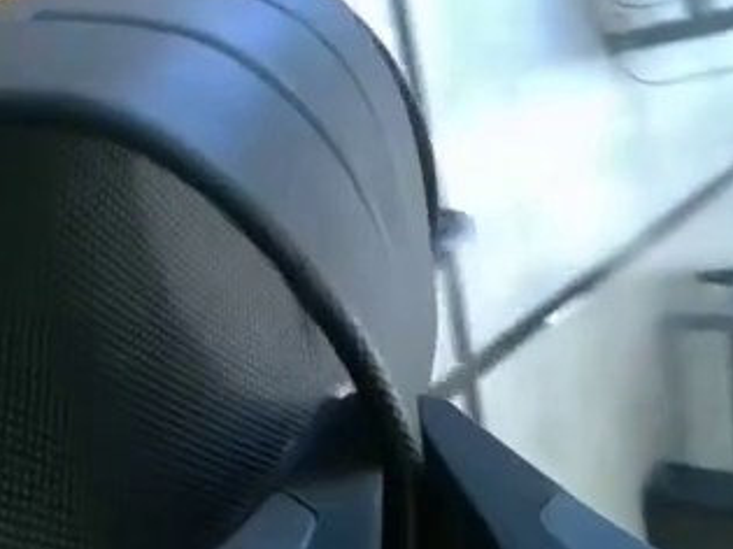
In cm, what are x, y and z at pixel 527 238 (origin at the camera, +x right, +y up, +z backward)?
(52.9, 11.7, -253.9)

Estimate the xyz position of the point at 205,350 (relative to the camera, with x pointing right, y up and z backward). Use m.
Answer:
(-0.027, -0.012, -0.123)

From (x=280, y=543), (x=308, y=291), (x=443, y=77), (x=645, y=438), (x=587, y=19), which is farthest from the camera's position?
(x=645, y=438)

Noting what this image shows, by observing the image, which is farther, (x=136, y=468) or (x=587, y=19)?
(x=587, y=19)

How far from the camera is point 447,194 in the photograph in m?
2.170

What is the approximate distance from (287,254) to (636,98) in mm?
3453

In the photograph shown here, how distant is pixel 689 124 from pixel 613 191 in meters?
1.034

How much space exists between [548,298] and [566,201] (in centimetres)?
37.6

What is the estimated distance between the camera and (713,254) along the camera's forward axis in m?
3.967

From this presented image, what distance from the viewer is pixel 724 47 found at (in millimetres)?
3952

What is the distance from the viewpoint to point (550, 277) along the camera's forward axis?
8.792ft

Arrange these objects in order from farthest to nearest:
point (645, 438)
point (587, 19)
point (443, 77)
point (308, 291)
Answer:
point (645, 438) > point (587, 19) > point (443, 77) > point (308, 291)

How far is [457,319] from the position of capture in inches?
86.45

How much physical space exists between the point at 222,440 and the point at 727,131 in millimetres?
4706

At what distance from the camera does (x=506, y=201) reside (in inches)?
95.45

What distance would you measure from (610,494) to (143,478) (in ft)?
10.770

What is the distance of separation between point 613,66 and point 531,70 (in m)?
0.704

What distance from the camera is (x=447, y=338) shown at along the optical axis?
7.102ft

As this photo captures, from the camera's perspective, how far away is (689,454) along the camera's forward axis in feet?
12.637

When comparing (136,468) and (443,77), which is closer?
(136,468)

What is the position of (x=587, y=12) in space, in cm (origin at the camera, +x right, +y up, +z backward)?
(81.7, 97.1, -287.4)

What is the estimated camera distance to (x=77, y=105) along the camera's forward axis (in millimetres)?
75
